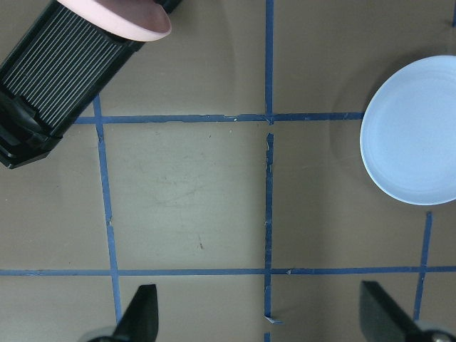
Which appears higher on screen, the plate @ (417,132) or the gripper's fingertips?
the plate @ (417,132)
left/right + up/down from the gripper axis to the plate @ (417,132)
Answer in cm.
24.7 right / 7.9 up
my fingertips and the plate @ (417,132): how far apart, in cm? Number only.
40.7
